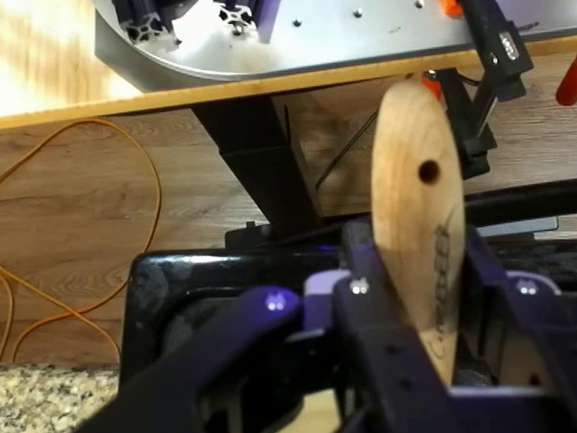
Guess how far the light-brown wooden cooking stick near <415, 217> is from the lens. Report lengths in mm. Somewhere near 140 mm.
From the camera, how far is the point at <463, 252>? Report lengths in mm. The camera is 145 mm from the point at <463, 252>.
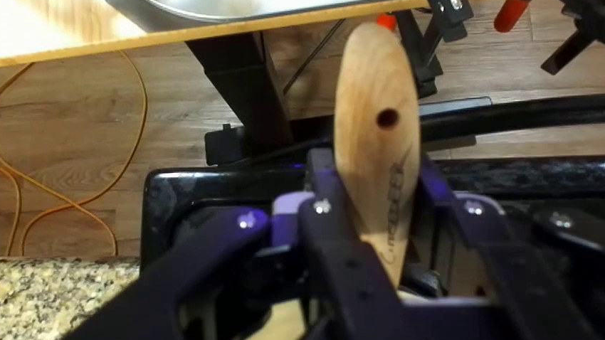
Guess how far the stick near <378, 96> is from the lens. Report lengths in mm. Somewhere near 137 mm.
From the camera, how far is the point at <43, 205>? Report lengths in mm. The camera is 1294 mm from the point at <43, 205>.
